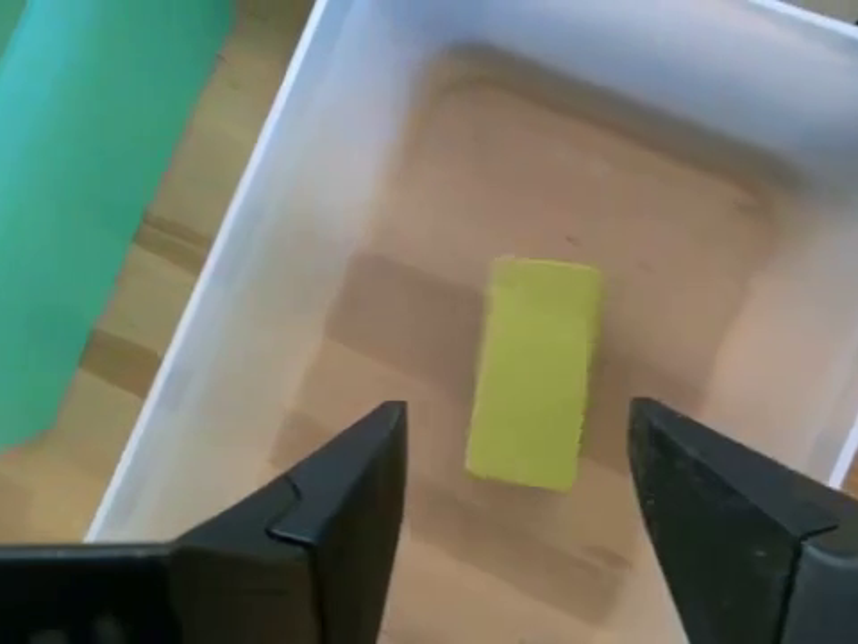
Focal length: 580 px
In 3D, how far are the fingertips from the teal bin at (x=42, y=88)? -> Around 13.1 centimeters.
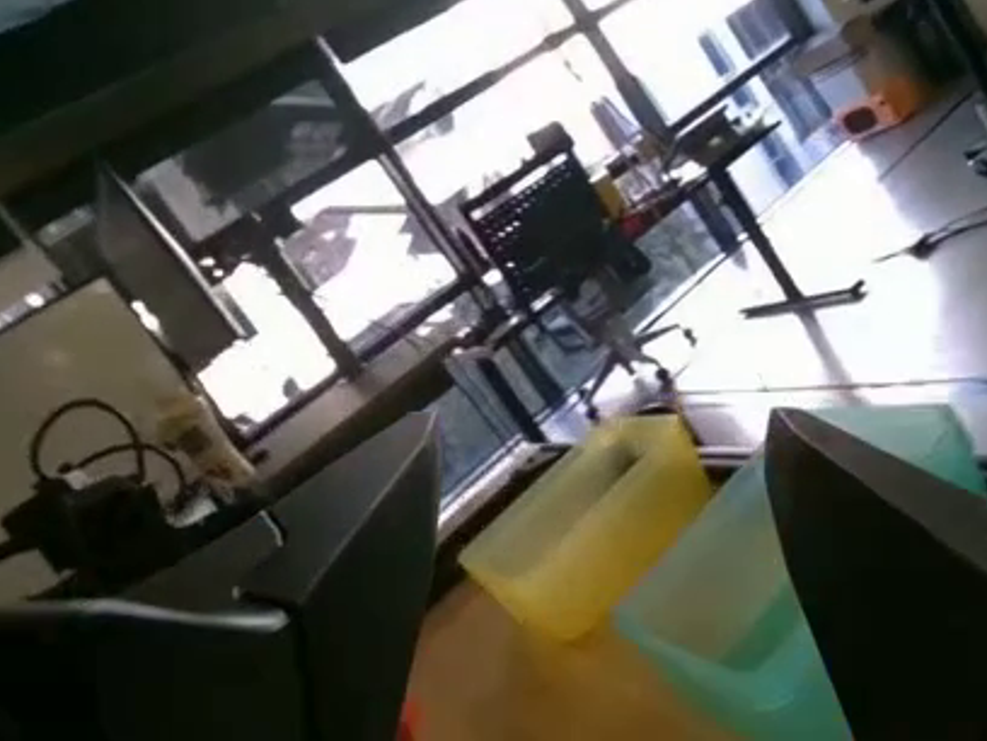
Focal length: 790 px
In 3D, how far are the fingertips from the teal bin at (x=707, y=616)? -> Around 39.1 centimeters.
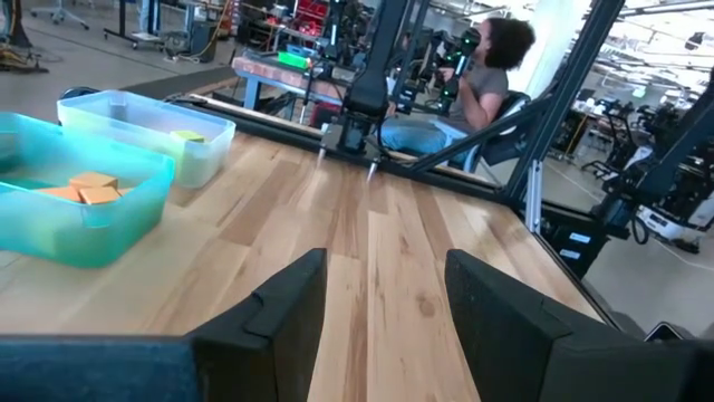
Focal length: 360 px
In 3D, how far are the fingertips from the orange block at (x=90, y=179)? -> Around 38.2 centimeters.
